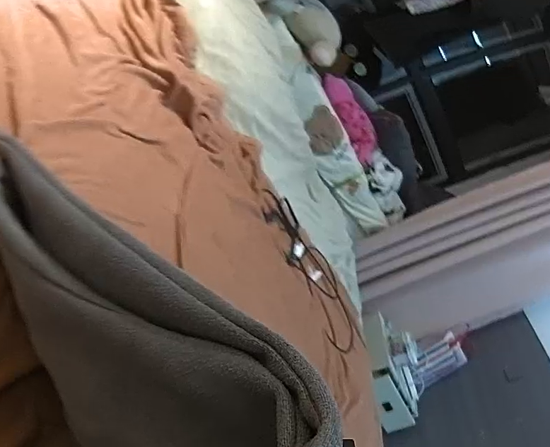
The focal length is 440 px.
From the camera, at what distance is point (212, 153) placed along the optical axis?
0.741 metres

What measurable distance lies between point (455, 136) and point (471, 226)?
1.065m

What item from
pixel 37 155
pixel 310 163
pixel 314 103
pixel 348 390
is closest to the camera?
pixel 37 155

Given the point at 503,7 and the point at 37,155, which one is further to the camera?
the point at 503,7

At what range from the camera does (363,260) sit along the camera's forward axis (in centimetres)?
186.6

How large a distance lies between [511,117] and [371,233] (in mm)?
1428

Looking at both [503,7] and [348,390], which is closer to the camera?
[348,390]

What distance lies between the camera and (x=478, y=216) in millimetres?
1690

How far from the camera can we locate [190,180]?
0.658 m

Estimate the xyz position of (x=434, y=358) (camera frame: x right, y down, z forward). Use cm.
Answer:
(74.2, 60.8, 185.8)

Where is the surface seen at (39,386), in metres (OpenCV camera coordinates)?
(-0.166, 0.102, 0.256)

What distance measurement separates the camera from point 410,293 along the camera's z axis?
6.202 ft

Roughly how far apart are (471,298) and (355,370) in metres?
1.204

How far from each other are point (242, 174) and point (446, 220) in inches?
46.42

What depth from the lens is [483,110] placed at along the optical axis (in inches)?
97.50

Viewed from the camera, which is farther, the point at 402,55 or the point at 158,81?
the point at 402,55

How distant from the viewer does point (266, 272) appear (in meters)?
0.752

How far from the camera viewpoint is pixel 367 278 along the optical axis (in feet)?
6.221

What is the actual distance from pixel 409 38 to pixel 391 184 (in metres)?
0.683

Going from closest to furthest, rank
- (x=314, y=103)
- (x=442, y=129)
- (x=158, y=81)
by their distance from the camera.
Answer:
(x=158, y=81) < (x=314, y=103) < (x=442, y=129)

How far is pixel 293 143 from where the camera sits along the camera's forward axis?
1.288 meters

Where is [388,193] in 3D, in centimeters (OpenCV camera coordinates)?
(50.5, -14.8, 193.6)

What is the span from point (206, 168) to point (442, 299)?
1.546 metres
